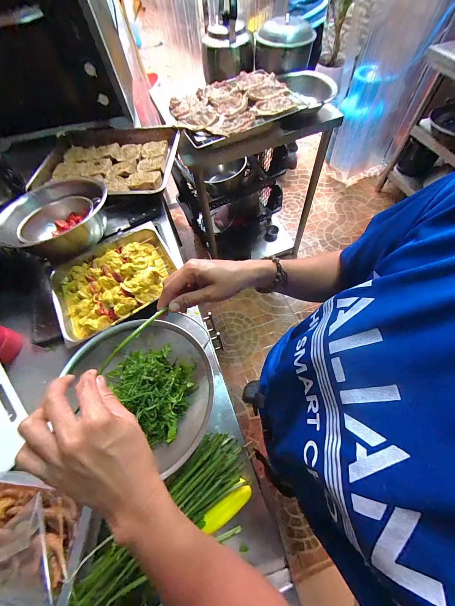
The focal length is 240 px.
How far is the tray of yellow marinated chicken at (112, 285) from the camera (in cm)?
55.9
